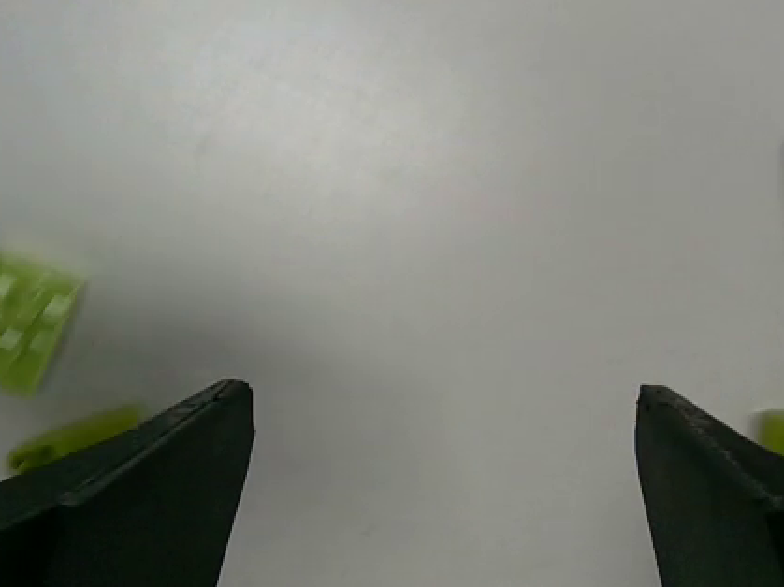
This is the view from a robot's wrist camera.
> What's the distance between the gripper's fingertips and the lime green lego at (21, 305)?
8.6 in
